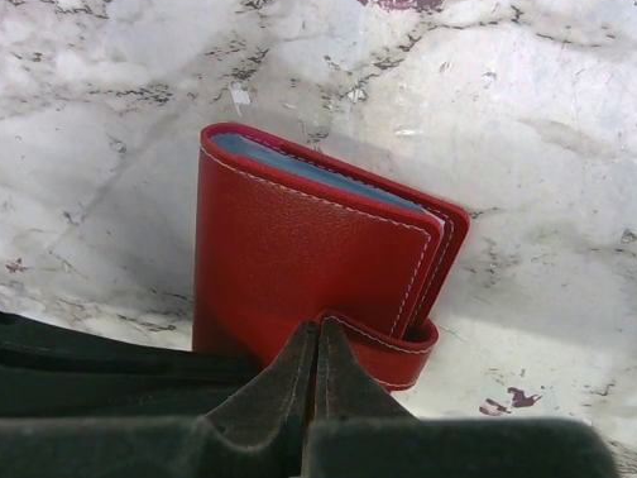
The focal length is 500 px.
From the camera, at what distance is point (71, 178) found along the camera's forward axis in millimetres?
188

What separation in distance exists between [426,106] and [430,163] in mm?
15

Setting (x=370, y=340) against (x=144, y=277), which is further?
(x=144, y=277)

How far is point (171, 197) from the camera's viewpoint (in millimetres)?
174

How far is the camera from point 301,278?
14.6 cm

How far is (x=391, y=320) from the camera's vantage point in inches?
5.63

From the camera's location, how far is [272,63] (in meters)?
0.136

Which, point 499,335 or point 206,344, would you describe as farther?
point 206,344

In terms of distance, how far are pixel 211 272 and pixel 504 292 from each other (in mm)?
92

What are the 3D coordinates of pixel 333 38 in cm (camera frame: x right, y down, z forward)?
(0.4, -5.0, 12.7)

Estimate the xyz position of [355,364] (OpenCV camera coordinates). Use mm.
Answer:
(8, 27, 105)

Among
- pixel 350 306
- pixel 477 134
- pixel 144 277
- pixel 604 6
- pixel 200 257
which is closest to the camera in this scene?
pixel 604 6

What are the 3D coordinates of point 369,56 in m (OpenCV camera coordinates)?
(0.013, -0.045, 0.125)

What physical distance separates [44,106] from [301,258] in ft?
0.348

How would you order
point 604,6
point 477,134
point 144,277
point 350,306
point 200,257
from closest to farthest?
point 604,6, point 477,134, point 350,306, point 200,257, point 144,277

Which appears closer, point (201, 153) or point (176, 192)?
point (201, 153)

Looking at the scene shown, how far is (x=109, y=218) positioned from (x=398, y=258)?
0.384 feet

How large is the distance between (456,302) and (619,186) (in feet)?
0.185

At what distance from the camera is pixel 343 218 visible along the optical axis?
0.429 ft

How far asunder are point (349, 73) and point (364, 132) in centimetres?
1.6

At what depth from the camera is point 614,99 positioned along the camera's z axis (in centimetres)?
10.9

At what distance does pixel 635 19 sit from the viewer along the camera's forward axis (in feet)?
0.332

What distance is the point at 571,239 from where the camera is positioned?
0.129 m
